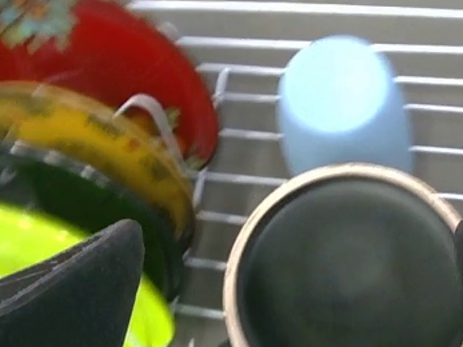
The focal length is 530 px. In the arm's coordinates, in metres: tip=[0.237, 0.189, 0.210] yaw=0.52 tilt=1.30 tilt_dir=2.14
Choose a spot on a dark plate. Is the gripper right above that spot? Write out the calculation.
Dark plate: at (19, 175)
Going straight down, the gripper lands at: (330, 278)
Gap right in the picture ≈ -0.157 m
Gap up in the picture ≈ 0.056 m
Picture right, in the arm's axes = (cos(yaw), sin(yaw)) = (cos(0.52), sin(0.52)) = (0.868, 0.497)
Picture up, in the arm's axes = (-sin(yaw), cos(yaw)) = (-0.497, 0.868)
Move = gap right × picture right + gap up × picture up = -0.157 × (0.868, 0.497) + 0.056 × (-0.497, 0.868) = (-0.164, -0.029) m
New position = tip + move = (0.237, 0.189) + (-0.164, -0.029) = (0.073, 0.160) m
Distance to move = √((-0.164)² + (-0.029)²) = 0.167 m
Lined up (within 0.02 m)? 0.167 ≥ 0.02, so no
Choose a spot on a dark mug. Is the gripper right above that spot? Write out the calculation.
Dark mug: at (347, 322)
Going straight down, the gripper lands at: (330, 278)
Gap right in the picture ≈ 0.006 m
Gap up in the picture ≈ -0.017 m
Picture right, in the arm's axes = (cos(yaw), sin(yaw)) = (cos(0.52), sin(0.52)) = (0.868, 0.497)
Picture up, in the arm's axes = (-sin(yaw), cos(yaw)) = (-0.497, 0.868)
Move = gap right × picture right + gap up × picture up = 0.006 × (0.868, 0.497) + (-0.017) × (-0.497, 0.868) = (0.014, -0.012) m
New position = tip + move = (0.237, 0.189) + (0.014, -0.012) = (0.251, 0.177) m
Distance to move = √(0.014² + (-0.012)²) = 0.018 m
Lined up (within 0.02 m)? 0.018 < 0.02, so yes
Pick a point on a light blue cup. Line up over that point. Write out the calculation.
Light blue cup: at (342, 103)
Going straight down, the gripper lands at: (330, 278)
Gap right in the picture ≈ 0.007 m
Gap up in the picture ≈ 0.080 m
Picture right, in the arm's axes = (cos(yaw), sin(yaw)) = (cos(0.52), sin(0.52)) = (0.868, 0.497)
Picture up, in the arm's axes = (-sin(yaw), cos(yaw)) = (-0.497, 0.868)
Move = gap right × picture right + gap up × picture up = 0.007 × (0.868, 0.497) + 0.080 × (-0.497, 0.868) = (-0.034, 0.073) m
New position = tip + move = (0.237, 0.189) + (-0.034, 0.073) = (0.203, 0.262) m
Distance to move = √((-0.034)² + 0.073²) = 0.081 m
Lined up to begin with (within 0.02 m)? 0.081 ≥ 0.02, so no
